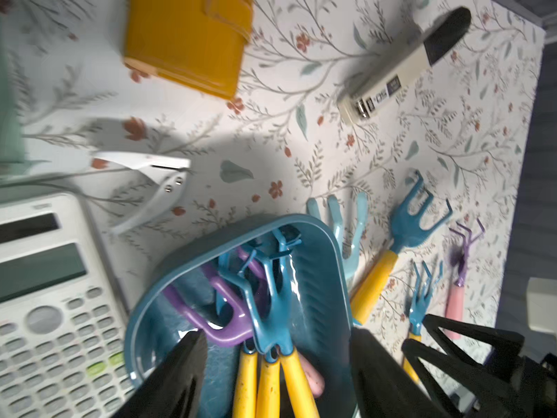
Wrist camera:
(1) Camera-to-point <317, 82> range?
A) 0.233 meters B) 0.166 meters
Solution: A
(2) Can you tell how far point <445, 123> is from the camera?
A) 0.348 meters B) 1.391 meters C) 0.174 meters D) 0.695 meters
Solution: A
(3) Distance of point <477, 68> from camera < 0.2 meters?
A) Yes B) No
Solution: B
